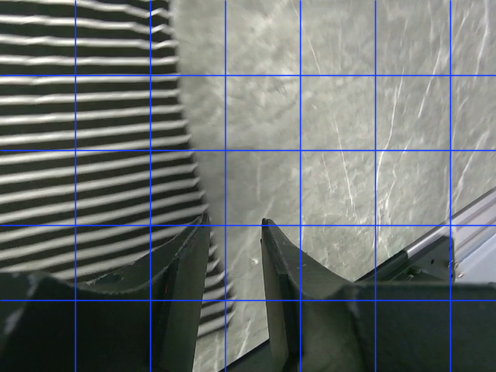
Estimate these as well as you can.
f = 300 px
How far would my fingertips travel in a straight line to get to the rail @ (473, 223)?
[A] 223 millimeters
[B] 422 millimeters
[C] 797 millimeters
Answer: [B]
